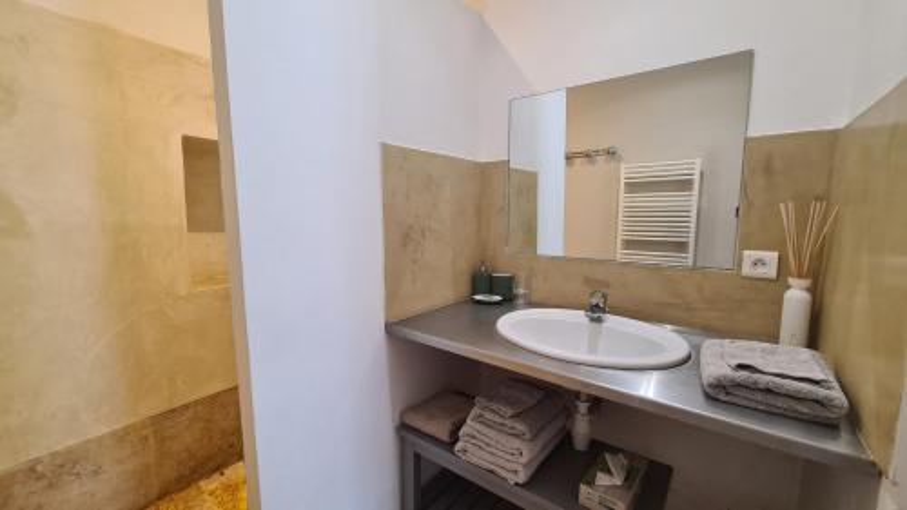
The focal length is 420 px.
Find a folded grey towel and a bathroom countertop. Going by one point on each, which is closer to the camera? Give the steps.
Folded grey towel: at (771, 380), depth ≈ 82.9 cm
Bathroom countertop: at (637, 385), depth ≈ 94.1 cm
Depths: 82.9 < 94.1
Answer: folded grey towel
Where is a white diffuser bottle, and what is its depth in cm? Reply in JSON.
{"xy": [797, 313], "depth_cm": 105.7}
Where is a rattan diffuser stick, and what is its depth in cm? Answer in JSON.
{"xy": [809, 238], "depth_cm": 109.6}
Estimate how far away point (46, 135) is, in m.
1.269
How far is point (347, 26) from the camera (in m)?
1.157
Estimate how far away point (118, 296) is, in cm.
145.1
